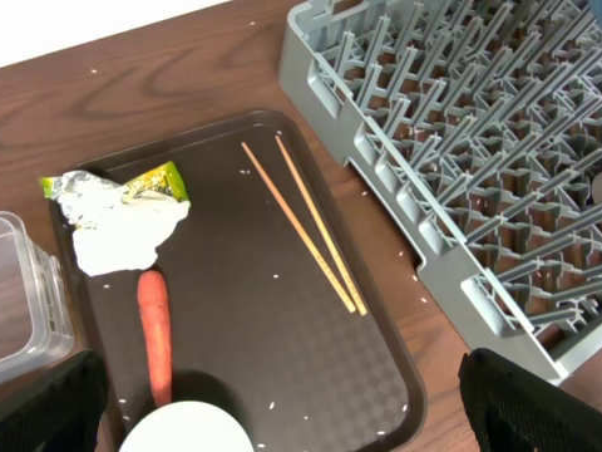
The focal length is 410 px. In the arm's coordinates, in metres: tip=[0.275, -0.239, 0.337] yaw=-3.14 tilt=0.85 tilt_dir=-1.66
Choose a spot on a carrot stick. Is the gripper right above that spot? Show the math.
Carrot stick: at (153, 301)
Where the gripper would land: (248, 387)
Error right in the image ≈ -0.098 m
Error up in the image ≈ 0.077 m
Image right, in the arm's axes = (cos(yaw), sin(yaw)) = (cos(-3.14), sin(-3.14)) = (-1.000, -0.002)
Image up, in the arm's axes = (-sin(yaw), cos(yaw)) = (0.002, -1.000)
Move = error right × image right + error up × image up = -0.098 × (-1.000, -0.002) + 0.077 × (0.002, -1.000) = (0.098, -0.077) m
New position = tip + move = (0.275, -0.239) + (0.098, -0.077) = (0.373, -0.316) m
Distance to move = √(0.098² + (-0.077)²) = 0.125 m
Lined up (within 0.02 m)? 0.125 ≥ 0.02, so no
